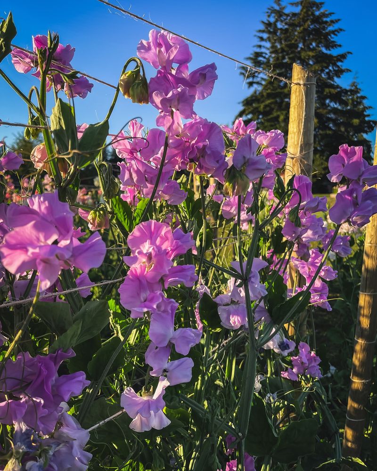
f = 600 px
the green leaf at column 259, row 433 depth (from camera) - 61 centimeters
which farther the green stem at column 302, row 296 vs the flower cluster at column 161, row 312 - the green stem
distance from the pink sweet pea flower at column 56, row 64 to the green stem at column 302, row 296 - 30 centimeters
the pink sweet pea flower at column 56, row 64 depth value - 52 centimeters
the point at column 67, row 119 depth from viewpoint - 44 centimeters
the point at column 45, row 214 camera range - 38 centimeters
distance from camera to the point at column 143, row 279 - 43 centimeters
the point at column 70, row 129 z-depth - 44 centimeters
